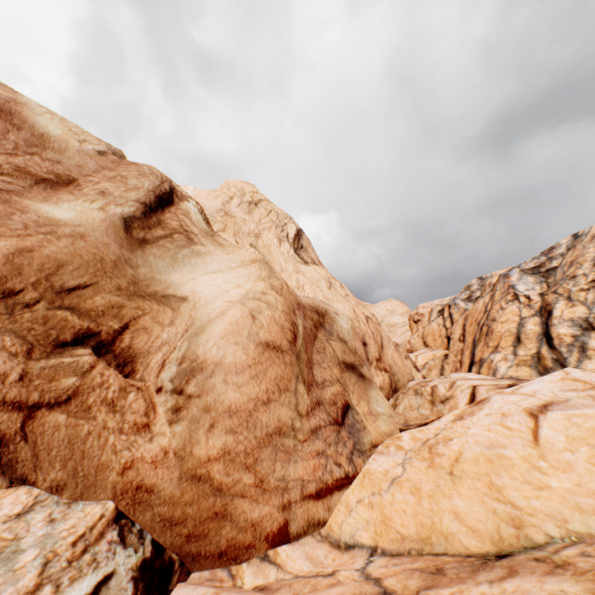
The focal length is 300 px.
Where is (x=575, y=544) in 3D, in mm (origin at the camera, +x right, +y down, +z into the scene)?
(4041, 3594, 4332)

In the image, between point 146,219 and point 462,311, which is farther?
point 462,311

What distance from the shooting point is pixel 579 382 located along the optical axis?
7238mm

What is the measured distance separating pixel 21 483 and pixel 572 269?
80.8 feet

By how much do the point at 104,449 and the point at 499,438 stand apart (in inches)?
314

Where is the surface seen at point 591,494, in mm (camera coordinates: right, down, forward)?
(4957, 3312, 5012)

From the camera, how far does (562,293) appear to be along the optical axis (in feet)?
55.2

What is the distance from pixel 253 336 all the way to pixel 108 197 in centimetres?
533

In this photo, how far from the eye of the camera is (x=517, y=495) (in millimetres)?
5492

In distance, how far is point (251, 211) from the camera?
677 inches

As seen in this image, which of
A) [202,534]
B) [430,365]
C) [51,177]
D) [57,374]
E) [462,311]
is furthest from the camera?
[462,311]

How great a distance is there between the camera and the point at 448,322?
1446 inches

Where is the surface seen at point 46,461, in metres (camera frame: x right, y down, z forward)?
(-4.48, 2.92, 5.30)

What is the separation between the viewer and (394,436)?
334 inches

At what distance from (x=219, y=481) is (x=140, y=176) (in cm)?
830

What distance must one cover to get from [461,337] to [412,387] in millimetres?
18829

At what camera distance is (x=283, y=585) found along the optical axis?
5461mm

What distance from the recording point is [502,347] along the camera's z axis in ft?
61.4

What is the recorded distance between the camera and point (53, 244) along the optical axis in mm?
6641

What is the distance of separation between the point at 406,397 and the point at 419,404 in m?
0.78

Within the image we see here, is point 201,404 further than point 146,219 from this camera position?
No

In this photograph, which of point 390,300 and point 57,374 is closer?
point 57,374

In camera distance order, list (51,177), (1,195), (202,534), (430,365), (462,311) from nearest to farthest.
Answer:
(202,534) → (1,195) → (51,177) → (430,365) → (462,311)
